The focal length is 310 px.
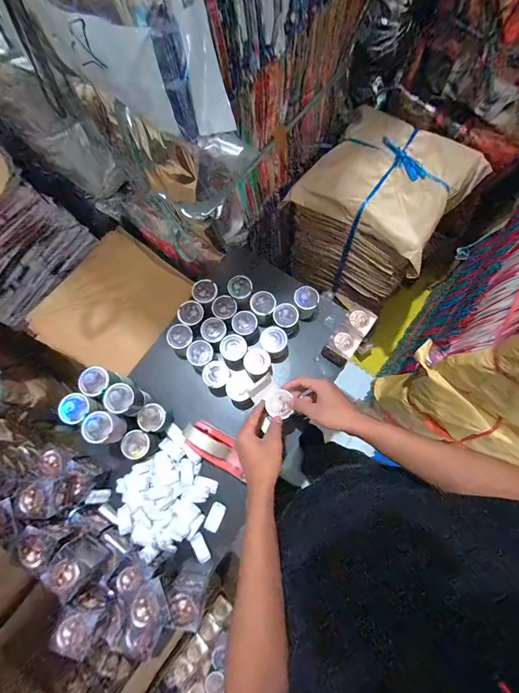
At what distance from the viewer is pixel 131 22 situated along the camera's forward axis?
36.4 centimetres

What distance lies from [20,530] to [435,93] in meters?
1.351

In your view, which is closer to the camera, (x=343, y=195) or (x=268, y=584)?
(x=268, y=584)

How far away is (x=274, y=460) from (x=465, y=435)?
0.540m

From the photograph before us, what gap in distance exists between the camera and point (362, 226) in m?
0.833

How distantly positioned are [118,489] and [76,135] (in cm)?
80.7

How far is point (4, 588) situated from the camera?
39.28 inches

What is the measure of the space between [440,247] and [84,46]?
1.263 m

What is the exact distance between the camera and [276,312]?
69.3cm

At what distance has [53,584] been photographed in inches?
19.29

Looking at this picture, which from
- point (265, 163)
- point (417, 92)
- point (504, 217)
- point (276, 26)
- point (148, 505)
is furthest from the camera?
point (504, 217)

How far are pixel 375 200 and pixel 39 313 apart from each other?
35.79 inches

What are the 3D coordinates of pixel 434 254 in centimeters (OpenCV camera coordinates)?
(71.0, -37.4, 127.8)

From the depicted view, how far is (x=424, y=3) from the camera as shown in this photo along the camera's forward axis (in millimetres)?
754

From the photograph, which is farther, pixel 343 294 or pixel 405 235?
pixel 343 294

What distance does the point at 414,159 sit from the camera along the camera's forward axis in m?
0.819

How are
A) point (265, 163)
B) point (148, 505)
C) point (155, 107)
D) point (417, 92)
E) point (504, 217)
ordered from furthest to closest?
point (504, 217)
point (417, 92)
point (265, 163)
point (148, 505)
point (155, 107)

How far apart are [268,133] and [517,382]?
69.4 cm

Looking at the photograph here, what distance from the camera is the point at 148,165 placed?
0.629 m

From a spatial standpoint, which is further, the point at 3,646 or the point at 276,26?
the point at 3,646

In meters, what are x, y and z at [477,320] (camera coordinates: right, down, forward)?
(0.475, -0.058, 0.687)

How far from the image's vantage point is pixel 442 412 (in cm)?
75.3

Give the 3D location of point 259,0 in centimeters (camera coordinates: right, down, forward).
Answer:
(0.0, -50.2, 45.7)
